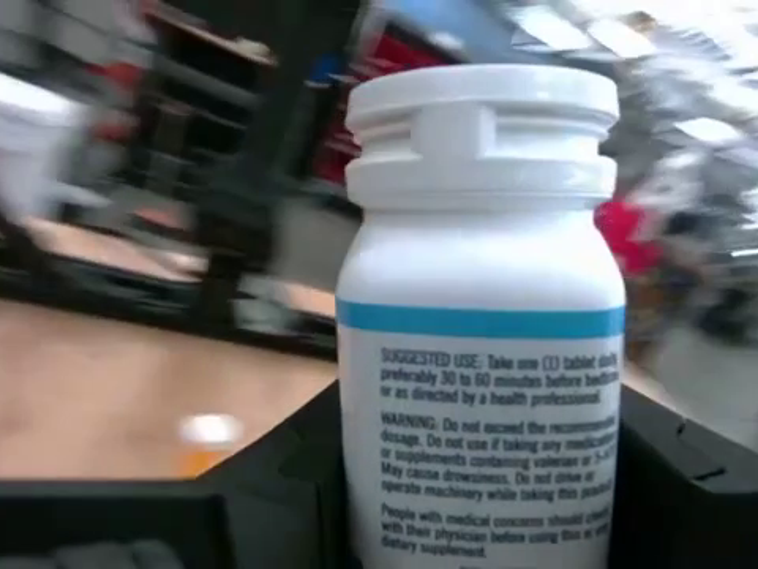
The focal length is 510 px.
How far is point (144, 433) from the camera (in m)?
0.368
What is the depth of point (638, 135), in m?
3.994
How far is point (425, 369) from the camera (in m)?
0.060
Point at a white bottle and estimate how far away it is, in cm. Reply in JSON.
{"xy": [482, 301], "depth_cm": 5.8}
